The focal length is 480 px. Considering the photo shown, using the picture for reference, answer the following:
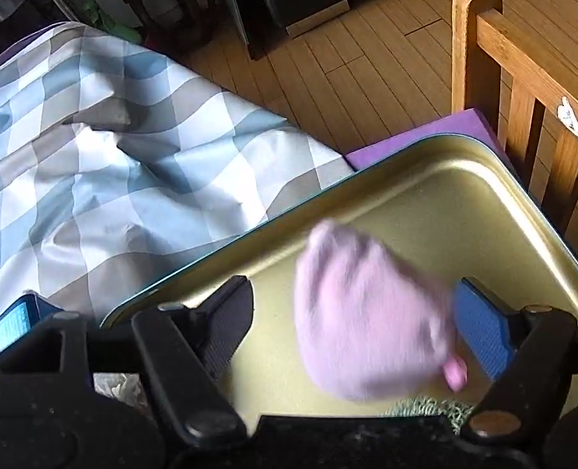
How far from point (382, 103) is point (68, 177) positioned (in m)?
0.60

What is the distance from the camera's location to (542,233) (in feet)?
0.80

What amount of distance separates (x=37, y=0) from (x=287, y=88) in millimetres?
595

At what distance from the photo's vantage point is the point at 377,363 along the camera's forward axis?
0.20 metres

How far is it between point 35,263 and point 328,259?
33.1 cm

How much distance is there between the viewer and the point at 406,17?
94.3 centimetres

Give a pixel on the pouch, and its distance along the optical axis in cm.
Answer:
[370,316], 20.1 cm

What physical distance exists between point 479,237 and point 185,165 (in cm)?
27.2

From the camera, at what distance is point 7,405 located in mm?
59

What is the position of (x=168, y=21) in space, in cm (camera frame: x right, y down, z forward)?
(-33.0, -54.2, 115.1)

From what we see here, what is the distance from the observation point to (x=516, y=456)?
50 mm

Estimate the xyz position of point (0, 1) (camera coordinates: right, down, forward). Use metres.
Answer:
(-0.583, -0.420, 0.741)

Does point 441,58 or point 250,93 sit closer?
point 441,58

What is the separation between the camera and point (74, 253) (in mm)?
406

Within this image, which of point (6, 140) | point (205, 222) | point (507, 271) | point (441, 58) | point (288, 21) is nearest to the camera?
point (507, 271)

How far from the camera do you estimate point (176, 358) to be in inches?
3.08

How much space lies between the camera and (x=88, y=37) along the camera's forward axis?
631 millimetres

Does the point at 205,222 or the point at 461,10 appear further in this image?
the point at 205,222
